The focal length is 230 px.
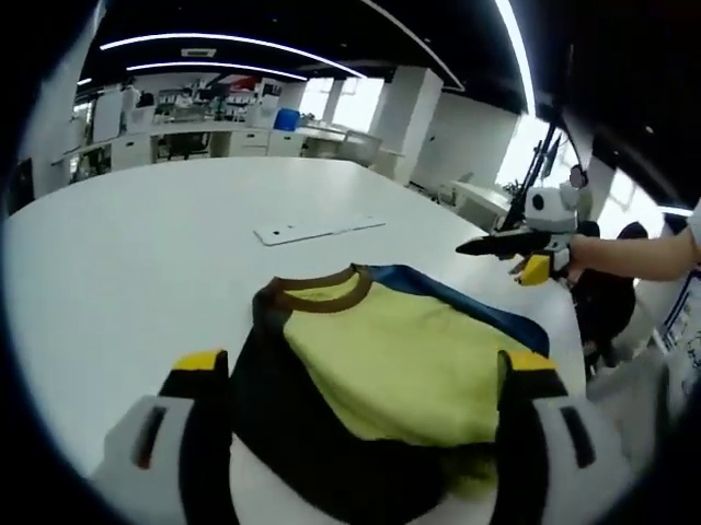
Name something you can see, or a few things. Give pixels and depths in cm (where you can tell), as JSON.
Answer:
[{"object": "desk", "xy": [163, 252], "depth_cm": 23.7}, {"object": "garment", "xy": [394, 366]}]

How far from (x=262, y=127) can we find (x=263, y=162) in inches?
65.77

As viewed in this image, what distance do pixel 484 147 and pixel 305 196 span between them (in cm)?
491.1

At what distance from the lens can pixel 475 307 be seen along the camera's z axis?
26.9 cm

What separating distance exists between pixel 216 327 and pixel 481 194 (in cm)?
253.4

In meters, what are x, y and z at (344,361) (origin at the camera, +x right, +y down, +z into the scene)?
(-0.014, 0.090, 0.179)

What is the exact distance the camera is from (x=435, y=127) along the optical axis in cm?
454.9

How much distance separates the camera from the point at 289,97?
6194 millimetres

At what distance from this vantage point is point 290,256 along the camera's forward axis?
0.33 metres

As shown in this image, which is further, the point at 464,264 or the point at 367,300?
the point at 464,264

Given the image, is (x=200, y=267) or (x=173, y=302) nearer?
(x=173, y=302)

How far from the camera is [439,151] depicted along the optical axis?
4631mm

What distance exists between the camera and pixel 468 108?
3.95 m

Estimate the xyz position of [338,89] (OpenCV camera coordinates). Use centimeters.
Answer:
(-62.7, -472.1, 529.9)

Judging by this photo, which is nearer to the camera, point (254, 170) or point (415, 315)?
point (415, 315)

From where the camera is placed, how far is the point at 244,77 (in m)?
4.52

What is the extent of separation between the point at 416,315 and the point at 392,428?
16.8 centimetres

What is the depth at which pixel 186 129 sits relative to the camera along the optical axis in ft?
4.64
